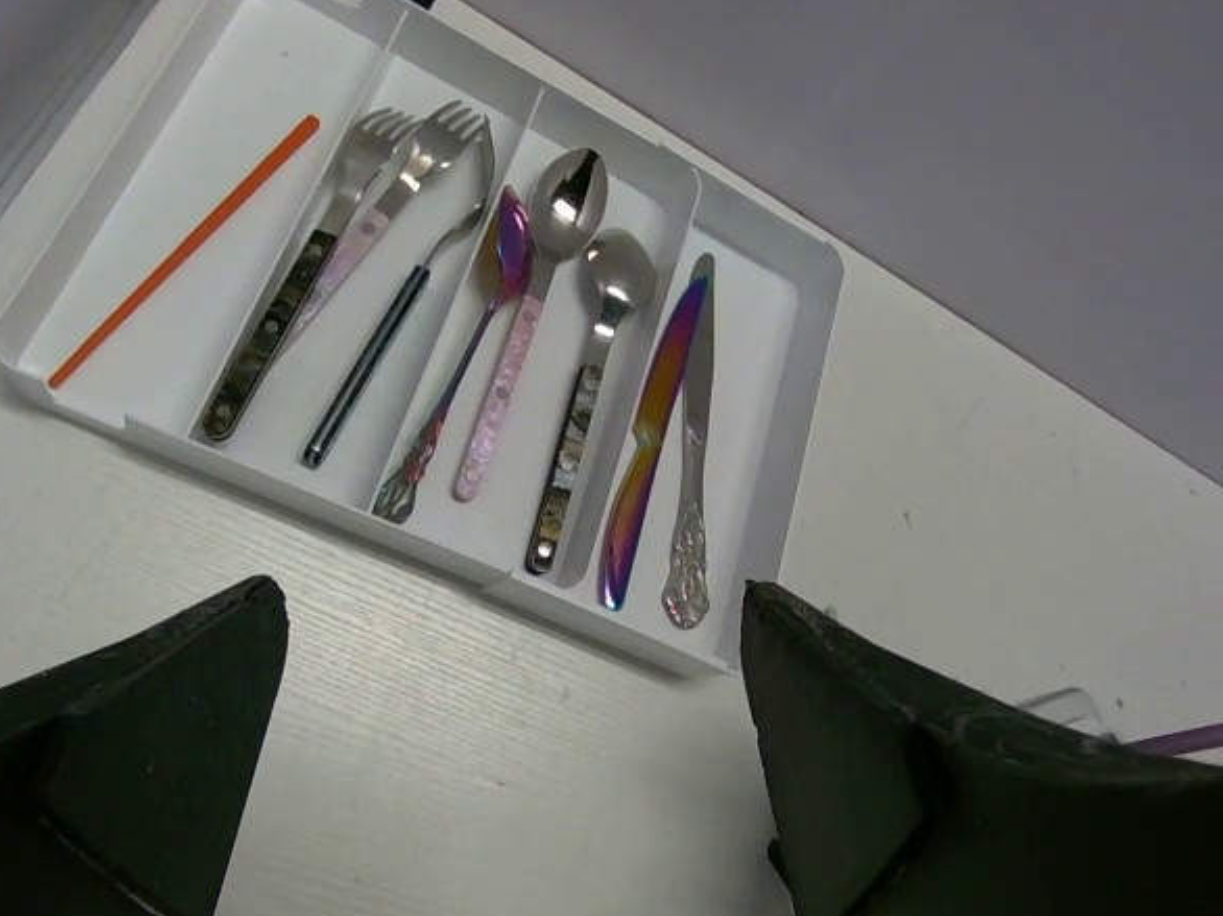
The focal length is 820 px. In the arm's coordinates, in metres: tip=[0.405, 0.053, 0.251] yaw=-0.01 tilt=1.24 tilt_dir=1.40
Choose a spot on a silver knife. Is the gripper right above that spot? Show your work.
Silver knife: pixel (696, 466)
Spot straight below the gripper: (312, 698)
Offset right in the picture ≈ 0.197 m
Offset up in the picture ≈ 0.132 m
Picture right, in the arm's axes = (cos(yaw), sin(yaw)) = (cos(-0.01), sin(-0.01)) = (1.000, -0.010)
Picture up, in the arm's axes = (-sin(yaw), cos(yaw)) = (0.010, 1.000)
Move = offset right × picture right + offset up × picture up = 0.197 × (1.000, -0.010) + 0.132 × (0.010, 1.000) = (0.198, 0.130) m
Target = tip + move = (0.405, 0.053) + (0.198, 0.130) = (0.603, 0.183) m
Length of the move = √(0.198² + 0.130²) = 0.237 m
Lined up (within 0.02 m)? 0.237 ≥ 0.02, so no
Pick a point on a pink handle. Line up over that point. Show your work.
Pink handle: pixel (497, 414)
Spot straight below the gripper: (312, 698)
Offset right in the picture ≈ 0.078 m
Offset up in the picture ≈ 0.142 m
Picture right, in the arm's axes = (cos(yaw), sin(yaw)) = (cos(-0.01), sin(-0.01)) = (1.000, -0.010)
Picture up, in the arm's axes = (-sin(yaw), cos(yaw)) = (0.010, 1.000)
Move = offset right × picture right + offset up × picture up = 0.078 × (1.000, -0.010) + 0.142 × (0.010, 1.000) = (0.079, 0.141) m
Target = tip + move = (0.405, 0.053) + (0.079, 0.141) = (0.484, 0.194) m
Length of the move = √(0.079² + 0.141²) = 0.162 m
Already lined up (within 0.02 m)? 0.162 ≥ 0.02, so no
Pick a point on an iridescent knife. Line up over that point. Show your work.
Iridescent knife: pixel (650, 424)
Spot straight below the gripper: (312, 698)
Offset right in the picture ≈ 0.166 m
Offset up in the picture ≈ 0.152 m
Picture right, in the arm's axes = (cos(yaw), sin(yaw)) = (cos(-0.01), sin(-0.01)) = (1.000, -0.010)
Picture up, in the arm's axes = (-sin(yaw), cos(yaw)) = (0.010, 1.000)
Move = offset right × picture right + offset up × picture up = 0.166 × (1.000, -0.010) + 0.152 × (0.010, 1.000) = (0.168, 0.150) m
Target = tip + move = (0.405, 0.053) + (0.168, 0.150) = (0.573, 0.203) m
Length of the move = √(0.168² + 0.150²) = 0.225 m
Already lined up (within 0.02 m)? 0.225 ≥ 0.02, so no
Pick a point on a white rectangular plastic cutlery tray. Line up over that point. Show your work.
White rectangular plastic cutlery tray: pixel (775, 395)
Spot straight below the gripper: (312, 698)
Offset right in the picture ≈ 0.254 m
Offset up in the picture ≈ 0.186 m
Picture right, in the arm's axes = (cos(yaw), sin(yaw)) = (cos(-0.01), sin(-0.01)) = (1.000, -0.010)
Picture up, in the arm's axes = (-sin(yaw), cos(yaw)) = (0.010, 1.000)
Move = offset right × picture right + offset up × picture up = 0.254 × (1.000, -0.010) + 0.186 × (0.010, 1.000) = (0.256, 0.183) m
Target = tip + move = (0.405, 0.053) + (0.256, 0.183) = (0.661, 0.236) m
Length of the move = √(0.256² + 0.183²) = 0.315 m
Already lined up (within 0.02 m)? 0.315 ≥ 0.02, so no
